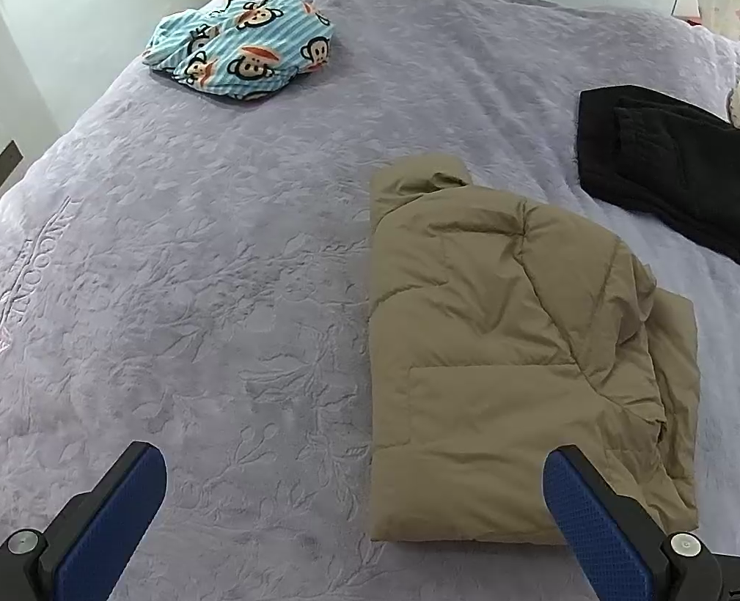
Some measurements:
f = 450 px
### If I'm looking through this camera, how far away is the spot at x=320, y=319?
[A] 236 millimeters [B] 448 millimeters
[B]

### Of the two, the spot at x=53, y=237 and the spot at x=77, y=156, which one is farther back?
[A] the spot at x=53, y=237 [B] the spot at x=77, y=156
[B]

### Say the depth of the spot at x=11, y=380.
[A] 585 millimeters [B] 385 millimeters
[B]

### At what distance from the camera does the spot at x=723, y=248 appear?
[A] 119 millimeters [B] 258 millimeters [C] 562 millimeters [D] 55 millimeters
[C]

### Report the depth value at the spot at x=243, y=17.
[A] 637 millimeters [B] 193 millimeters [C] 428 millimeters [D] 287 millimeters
[A]

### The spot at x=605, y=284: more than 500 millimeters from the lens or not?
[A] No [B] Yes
[A]

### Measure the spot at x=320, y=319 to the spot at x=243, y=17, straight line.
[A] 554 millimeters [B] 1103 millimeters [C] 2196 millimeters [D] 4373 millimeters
[A]

